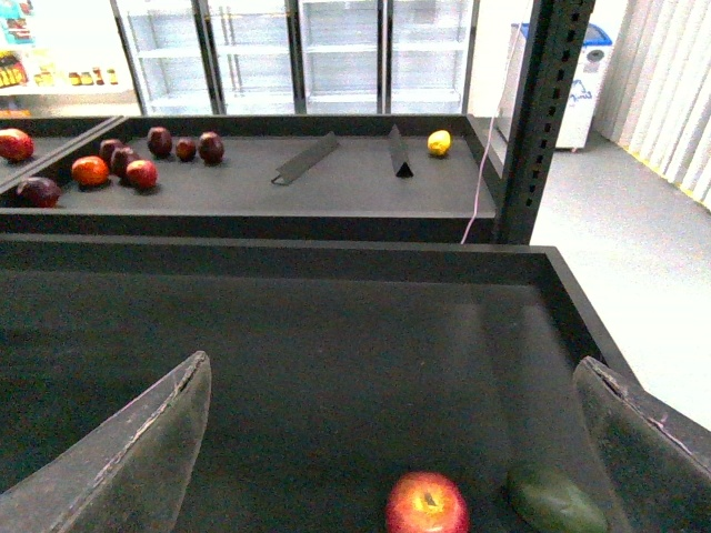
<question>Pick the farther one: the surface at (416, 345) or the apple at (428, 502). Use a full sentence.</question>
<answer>From the camera's viewpoint, the farther of the surface at (416, 345) and the apple at (428, 502) is the surface at (416, 345).</answer>
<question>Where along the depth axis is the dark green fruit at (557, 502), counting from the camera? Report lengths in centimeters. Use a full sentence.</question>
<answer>Seen from the camera, the dark green fruit at (557, 502) lies at a depth of 42.9 centimeters.</answer>
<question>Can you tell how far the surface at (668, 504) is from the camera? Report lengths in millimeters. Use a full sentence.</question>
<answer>The range from the camera to the surface at (668, 504) is 74 millimeters.</answer>
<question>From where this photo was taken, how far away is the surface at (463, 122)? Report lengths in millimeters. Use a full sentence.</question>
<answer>From the viewpoint of this photo, the surface at (463, 122) is 1469 millimeters away.</answer>
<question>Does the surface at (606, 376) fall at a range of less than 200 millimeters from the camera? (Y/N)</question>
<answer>Y</answer>
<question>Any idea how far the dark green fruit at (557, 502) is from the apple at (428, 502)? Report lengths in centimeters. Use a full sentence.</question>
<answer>The Euclidean distance from the dark green fruit at (557, 502) to the apple at (428, 502) measures 13.0 centimeters.</answer>
